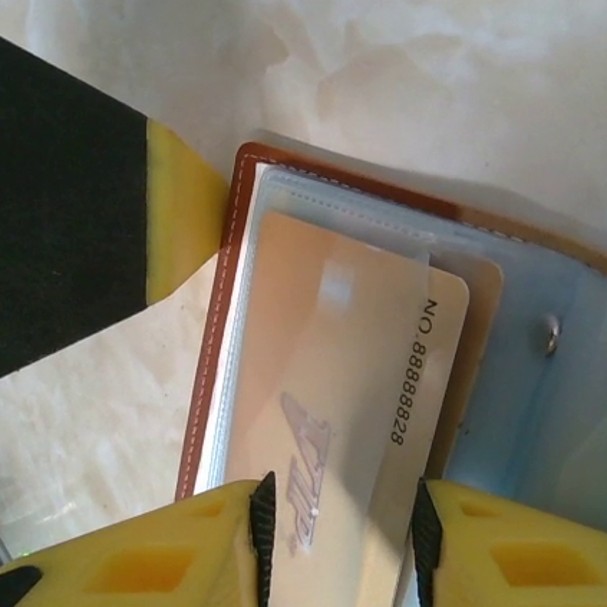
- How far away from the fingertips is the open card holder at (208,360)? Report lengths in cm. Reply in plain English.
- The distance from the fingertips to the open card holder at (208,360) is 6.5 cm.
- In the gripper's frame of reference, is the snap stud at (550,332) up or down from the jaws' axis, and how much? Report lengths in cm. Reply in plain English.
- The up/down offset of the snap stud at (550,332) from the tool axis, in gripper coordinates, is 2.8 cm up.
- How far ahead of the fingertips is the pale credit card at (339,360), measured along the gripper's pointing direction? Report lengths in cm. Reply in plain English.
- The along-axis distance from the fingertips to the pale credit card at (339,360) works out to 2.4 cm.
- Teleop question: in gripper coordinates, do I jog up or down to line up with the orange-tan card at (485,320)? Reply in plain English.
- For pointing at the orange-tan card at (485,320), the required vertical shift in the end effector's frame is up.
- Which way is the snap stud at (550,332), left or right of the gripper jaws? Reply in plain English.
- With the gripper as reference, the snap stud at (550,332) sits to the right.
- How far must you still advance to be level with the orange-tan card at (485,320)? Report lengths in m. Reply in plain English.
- To be level with the orange-tan card at (485,320), the gripper must still advance 0.014 m.
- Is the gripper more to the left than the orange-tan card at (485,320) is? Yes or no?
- Yes
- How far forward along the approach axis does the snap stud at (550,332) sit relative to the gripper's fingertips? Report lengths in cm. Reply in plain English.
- The axial distance from the jaws to the snap stud at (550,332) is 0.9 cm.
